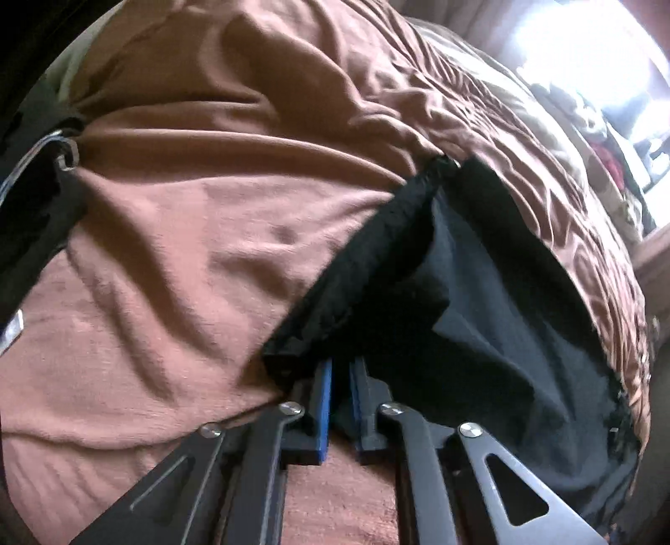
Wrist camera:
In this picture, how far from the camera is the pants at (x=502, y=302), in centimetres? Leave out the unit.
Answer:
16.0
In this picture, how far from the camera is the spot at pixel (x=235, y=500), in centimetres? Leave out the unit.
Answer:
4.0
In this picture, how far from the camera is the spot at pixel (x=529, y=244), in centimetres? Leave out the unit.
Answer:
17.1
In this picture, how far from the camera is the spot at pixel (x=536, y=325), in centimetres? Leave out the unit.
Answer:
16.3
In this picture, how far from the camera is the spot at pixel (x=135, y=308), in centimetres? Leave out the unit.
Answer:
9.5
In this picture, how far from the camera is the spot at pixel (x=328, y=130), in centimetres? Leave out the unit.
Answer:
17.5
